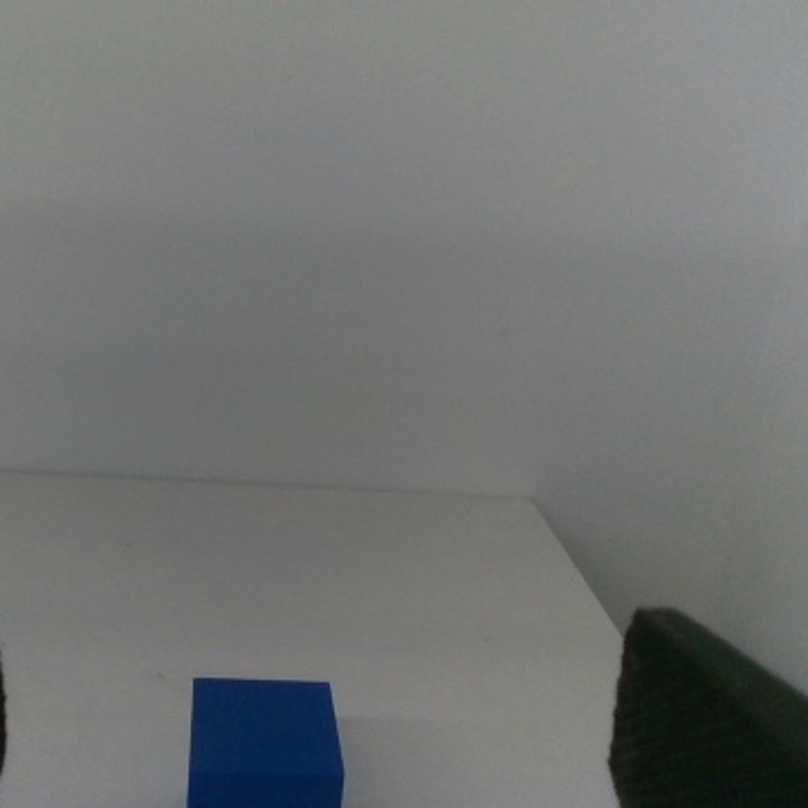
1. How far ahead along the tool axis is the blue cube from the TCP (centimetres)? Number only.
18
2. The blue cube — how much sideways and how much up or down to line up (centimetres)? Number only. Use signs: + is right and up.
-1, -15
